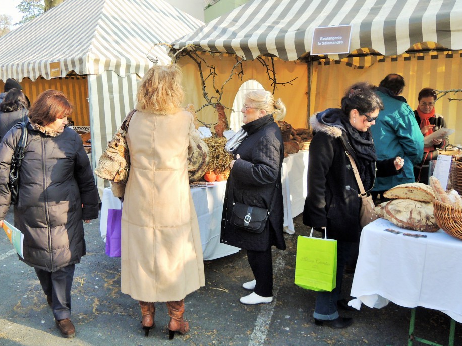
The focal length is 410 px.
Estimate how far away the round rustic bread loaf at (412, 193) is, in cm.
250.4
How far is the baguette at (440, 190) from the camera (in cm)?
232.8
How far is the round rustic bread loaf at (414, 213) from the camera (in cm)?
244.1
